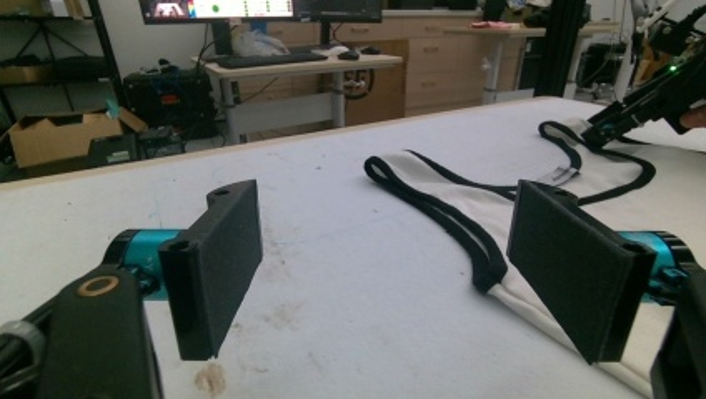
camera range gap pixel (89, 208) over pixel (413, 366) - 0.4 ft
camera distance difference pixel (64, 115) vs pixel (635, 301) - 5.8 ft
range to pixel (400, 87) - 7.1 ft
